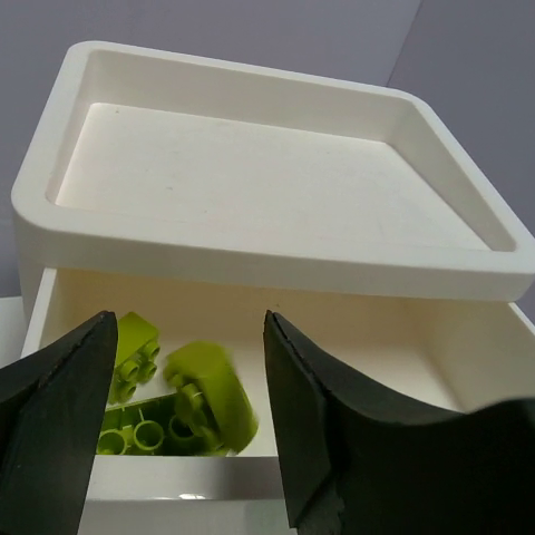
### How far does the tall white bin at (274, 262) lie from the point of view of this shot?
0.195 m.

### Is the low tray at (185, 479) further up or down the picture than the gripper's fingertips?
Down.

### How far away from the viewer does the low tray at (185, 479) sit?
0.131 m.

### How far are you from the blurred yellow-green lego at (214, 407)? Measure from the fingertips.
0.056 m.

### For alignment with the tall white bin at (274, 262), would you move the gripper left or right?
Right.

